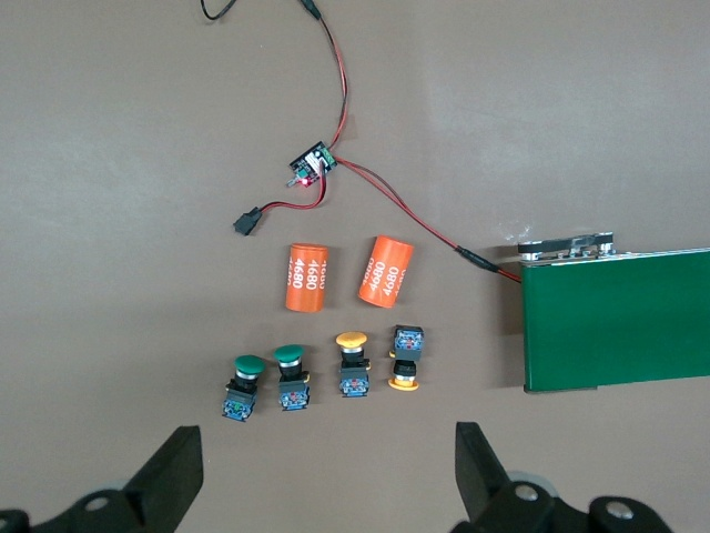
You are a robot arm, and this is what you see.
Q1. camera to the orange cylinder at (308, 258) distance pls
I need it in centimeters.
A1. 51

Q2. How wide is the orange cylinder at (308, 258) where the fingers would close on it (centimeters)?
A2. 4

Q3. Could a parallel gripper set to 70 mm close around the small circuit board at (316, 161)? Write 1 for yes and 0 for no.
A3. 1

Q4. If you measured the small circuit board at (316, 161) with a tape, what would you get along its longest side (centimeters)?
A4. 6

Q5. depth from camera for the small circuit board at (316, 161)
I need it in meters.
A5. 0.52

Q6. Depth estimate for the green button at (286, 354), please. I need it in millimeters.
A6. 541

